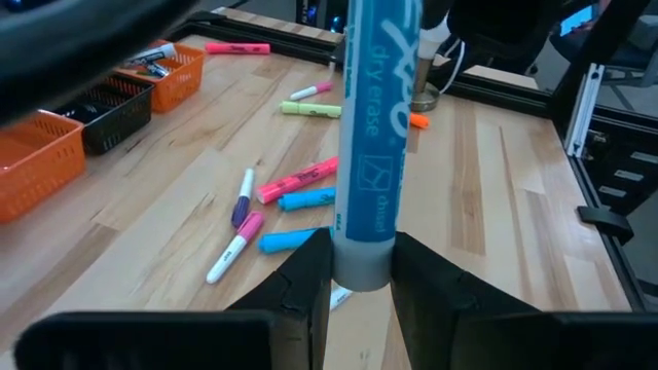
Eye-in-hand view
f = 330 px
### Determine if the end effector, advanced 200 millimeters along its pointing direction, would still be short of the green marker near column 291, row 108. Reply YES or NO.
YES

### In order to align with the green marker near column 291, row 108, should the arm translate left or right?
left

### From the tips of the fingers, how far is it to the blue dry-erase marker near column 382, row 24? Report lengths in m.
0.07 meters

